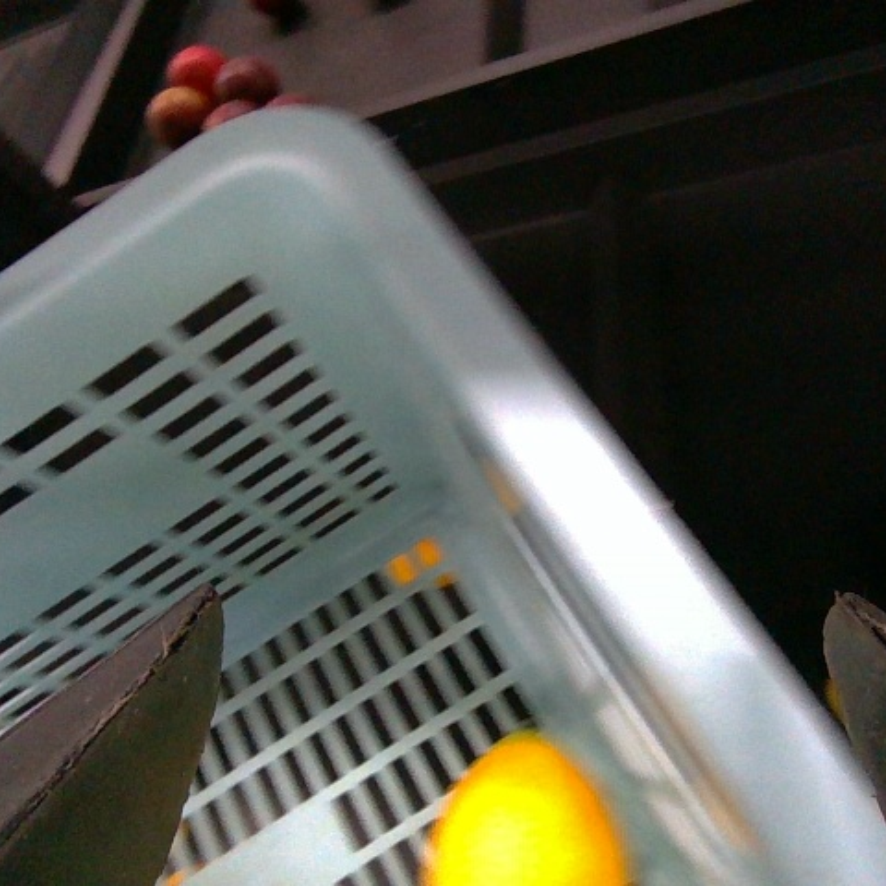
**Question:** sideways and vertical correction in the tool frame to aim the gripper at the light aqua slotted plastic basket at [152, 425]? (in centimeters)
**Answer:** Left: 10.0cm, then down: 3.2cm.

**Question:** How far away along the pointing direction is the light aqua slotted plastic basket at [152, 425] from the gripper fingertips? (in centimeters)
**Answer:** 11.5cm.

